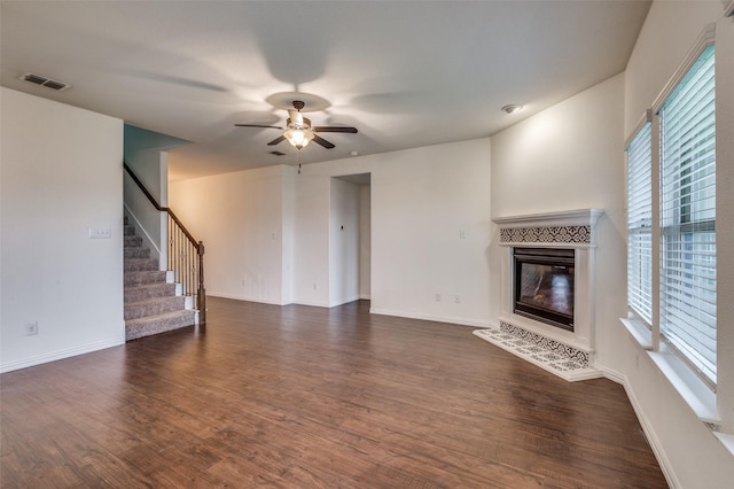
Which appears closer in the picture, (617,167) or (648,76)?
(648,76)

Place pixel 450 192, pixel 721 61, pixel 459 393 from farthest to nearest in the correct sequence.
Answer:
pixel 450 192 > pixel 459 393 > pixel 721 61

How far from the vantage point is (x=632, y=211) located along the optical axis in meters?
2.77

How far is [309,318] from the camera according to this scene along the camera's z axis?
5.49 metres

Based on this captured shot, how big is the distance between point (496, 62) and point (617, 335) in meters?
2.62

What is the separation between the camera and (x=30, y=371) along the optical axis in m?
3.31

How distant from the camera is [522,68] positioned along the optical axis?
291cm

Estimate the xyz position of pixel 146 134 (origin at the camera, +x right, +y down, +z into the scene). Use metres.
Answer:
(-3.58, -1.77, 5.45)

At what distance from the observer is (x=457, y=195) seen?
5.11m

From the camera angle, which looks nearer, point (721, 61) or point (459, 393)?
point (721, 61)

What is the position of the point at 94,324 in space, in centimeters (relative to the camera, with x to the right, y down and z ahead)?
(-318, 93, 393)

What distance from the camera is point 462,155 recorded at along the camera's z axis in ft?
16.6

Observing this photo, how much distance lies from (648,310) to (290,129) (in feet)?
11.0

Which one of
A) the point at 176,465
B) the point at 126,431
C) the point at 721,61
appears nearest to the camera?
the point at 721,61

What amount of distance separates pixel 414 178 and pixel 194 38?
3.69m

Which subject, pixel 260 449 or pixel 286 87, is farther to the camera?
pixel 286 87

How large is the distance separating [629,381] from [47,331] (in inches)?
220

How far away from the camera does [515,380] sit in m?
3.05

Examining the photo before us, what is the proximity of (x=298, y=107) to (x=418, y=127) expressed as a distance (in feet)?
5.53

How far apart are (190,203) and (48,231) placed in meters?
4.51

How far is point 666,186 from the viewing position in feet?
6.43

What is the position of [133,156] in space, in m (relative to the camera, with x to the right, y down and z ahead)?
(-4.00, -1.50, 5.77)

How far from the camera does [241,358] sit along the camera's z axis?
364 centimetres
